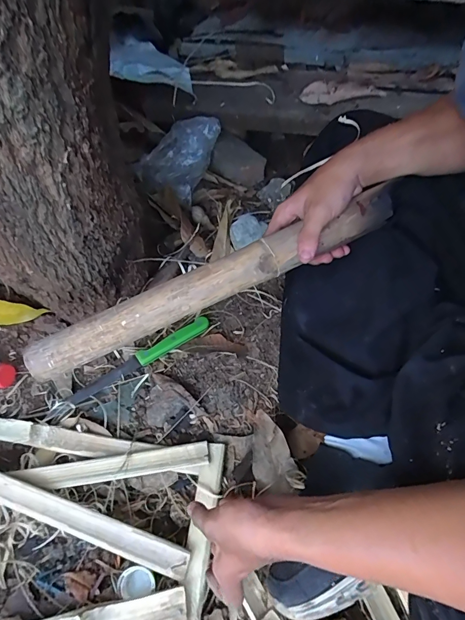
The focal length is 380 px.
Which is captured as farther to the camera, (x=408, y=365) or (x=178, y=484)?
(x=178, y=484)

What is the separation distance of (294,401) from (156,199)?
1.508 feet

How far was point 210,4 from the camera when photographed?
0.934 metres

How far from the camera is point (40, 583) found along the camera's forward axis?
416 millimetres

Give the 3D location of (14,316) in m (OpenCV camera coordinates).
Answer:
(-0.317, 0.009, 0.550)

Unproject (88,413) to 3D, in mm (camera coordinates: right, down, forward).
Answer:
(-197, 141, 517)

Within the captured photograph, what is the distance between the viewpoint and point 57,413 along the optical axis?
50.2 cm

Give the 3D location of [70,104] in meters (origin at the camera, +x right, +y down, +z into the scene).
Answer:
(-0.142, -0.179, 0.329)

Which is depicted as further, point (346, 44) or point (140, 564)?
point (346, 44)

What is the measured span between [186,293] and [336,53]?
672mm

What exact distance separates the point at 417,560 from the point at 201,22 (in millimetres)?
1125

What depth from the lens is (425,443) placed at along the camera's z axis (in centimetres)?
33.6

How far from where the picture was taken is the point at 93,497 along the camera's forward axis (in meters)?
0.461

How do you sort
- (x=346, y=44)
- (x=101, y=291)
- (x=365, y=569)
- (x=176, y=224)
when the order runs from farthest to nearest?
(x=346, y=44) > (x=176, y=224) > (x=101, y=291) > (x=365, y=569)

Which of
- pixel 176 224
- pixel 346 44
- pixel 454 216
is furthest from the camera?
pixel 346 44

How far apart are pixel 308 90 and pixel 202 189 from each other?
0.885 ft

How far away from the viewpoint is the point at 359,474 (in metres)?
0.387

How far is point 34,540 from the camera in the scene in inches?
17.33

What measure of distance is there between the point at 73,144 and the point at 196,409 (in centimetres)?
34.6

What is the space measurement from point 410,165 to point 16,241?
17.18 inches

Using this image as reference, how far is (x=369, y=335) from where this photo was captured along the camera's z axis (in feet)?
1.341

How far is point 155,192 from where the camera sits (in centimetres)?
72.4
